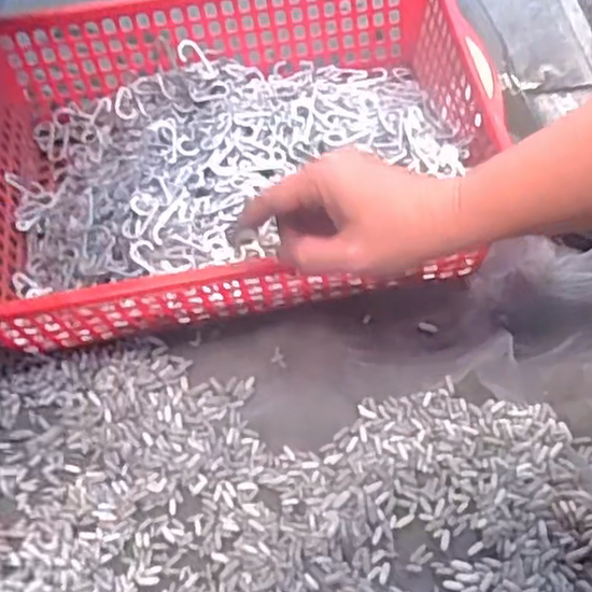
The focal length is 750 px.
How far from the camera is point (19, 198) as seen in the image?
0.643m

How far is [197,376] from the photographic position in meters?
0.557

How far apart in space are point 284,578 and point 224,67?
0.439m

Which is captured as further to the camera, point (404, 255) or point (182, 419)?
point (182, 419)

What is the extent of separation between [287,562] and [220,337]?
0.181m

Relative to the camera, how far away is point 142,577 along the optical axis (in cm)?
48.6

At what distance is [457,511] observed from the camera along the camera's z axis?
1.593 feet

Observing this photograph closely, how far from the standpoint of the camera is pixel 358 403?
1.748ft

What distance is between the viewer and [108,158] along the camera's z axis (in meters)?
0.660

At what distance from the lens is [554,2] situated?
0.738 m

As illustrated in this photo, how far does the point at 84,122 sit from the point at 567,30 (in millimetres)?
459

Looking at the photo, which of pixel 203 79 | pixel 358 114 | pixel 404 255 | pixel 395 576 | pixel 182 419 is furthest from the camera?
pixel 203 79

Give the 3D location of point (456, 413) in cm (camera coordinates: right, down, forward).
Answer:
(11.2, 8.2, 51.4)

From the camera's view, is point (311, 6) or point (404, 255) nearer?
point (404, 255)

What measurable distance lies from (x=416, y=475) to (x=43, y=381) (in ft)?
0.917

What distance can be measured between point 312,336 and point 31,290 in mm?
221

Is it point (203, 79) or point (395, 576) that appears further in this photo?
point (203, 79)

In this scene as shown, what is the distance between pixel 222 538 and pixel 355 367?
14.9cm

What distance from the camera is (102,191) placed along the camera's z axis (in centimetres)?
61.4

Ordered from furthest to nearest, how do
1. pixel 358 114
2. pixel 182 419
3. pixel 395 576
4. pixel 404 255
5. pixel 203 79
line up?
pixel 203 79
pixel 358 114
pixel 182 419
pixel 395 576
pixel 404 255

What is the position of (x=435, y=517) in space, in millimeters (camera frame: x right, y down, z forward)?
(92, 147, 486)

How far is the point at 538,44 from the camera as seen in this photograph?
0.710m

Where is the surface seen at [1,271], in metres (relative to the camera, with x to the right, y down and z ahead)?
(-0.223, -0.018, 0.593)
